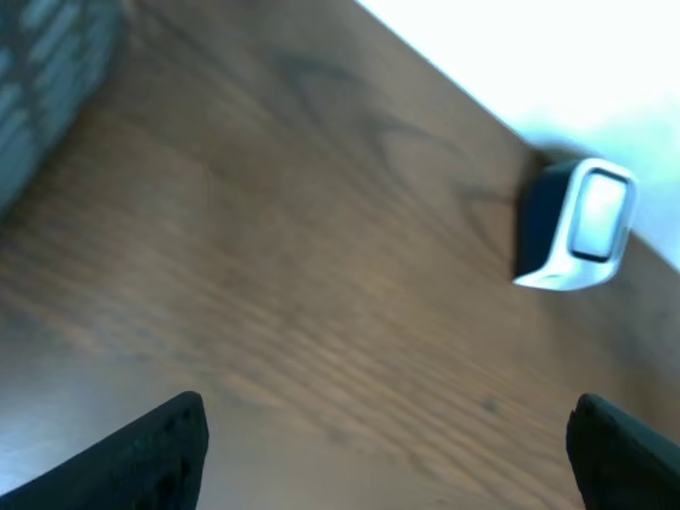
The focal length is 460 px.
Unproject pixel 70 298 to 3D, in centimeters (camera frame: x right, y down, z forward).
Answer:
(-16.5, 2.7, 29.9)

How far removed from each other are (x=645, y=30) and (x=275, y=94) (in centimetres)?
28.8

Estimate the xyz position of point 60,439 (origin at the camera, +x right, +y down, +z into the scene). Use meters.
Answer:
(-0.166, 0.110, 0.289)

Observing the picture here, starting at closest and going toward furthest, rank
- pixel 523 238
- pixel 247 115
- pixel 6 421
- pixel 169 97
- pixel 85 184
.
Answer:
pixel 6 421 < pixel 85 184 < pixel 169 97 < pixel 247 115 < pixel 523 238

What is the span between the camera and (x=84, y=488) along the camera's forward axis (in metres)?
0.064

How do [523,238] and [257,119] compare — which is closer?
[257,119]

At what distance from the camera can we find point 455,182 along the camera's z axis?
43.8 cm

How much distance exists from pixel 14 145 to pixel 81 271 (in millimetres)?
121

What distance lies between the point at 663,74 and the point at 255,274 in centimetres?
36.3

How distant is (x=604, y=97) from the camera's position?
393mm

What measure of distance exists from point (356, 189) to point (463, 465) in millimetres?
265

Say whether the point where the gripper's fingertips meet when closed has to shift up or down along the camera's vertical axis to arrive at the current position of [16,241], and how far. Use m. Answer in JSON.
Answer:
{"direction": "up", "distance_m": 0.042}

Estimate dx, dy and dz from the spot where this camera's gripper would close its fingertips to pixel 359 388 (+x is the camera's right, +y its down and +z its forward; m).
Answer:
(0.008, 0.074, 0.277)

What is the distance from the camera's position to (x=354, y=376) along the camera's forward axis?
1.218 ft

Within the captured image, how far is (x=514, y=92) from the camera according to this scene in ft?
1.426

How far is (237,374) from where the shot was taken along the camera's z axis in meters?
0.335

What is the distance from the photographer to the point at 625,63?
1.163 feet

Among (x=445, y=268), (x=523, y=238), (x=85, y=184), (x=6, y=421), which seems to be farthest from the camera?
(x=523, y=238)

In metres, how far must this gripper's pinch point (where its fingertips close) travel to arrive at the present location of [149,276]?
0.262

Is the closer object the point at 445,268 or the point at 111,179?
the point at 111,179

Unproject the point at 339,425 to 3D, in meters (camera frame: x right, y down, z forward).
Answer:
(0.000, 0.134, 0.362)

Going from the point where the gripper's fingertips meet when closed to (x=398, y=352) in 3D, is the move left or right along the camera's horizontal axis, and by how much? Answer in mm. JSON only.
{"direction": "right", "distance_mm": 42}

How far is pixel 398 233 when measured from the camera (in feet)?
1.327

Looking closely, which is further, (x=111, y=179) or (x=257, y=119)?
(x=257, y=119)

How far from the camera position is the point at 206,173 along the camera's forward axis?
13.48 inches

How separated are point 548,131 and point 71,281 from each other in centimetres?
44.2

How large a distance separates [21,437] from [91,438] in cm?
3.5
